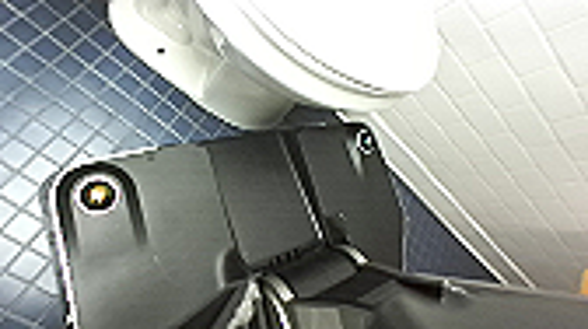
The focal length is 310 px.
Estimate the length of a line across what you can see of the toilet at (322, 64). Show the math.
True span ≈ 64.7 cm
Opposite edges: (148, 64), (435, 64)
Span in pixels = 435 - 148 = 287 px
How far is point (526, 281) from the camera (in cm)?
139.2
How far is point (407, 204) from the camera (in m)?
1.205
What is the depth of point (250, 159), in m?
0.620
